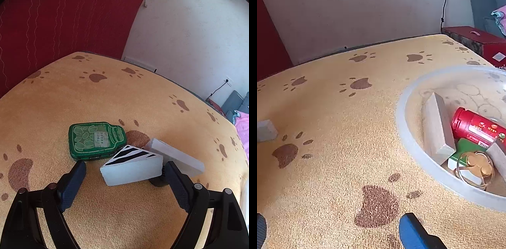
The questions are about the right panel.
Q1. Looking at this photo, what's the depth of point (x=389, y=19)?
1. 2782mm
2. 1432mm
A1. 2.

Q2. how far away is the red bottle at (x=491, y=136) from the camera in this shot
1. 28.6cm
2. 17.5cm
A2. 2.

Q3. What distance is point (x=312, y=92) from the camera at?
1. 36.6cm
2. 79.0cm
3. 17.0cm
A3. 1.

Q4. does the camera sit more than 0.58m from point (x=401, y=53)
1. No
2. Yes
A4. 1.

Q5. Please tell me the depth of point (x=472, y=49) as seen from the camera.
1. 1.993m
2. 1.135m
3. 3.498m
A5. 2.

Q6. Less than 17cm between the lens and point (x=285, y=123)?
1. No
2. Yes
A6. 1.

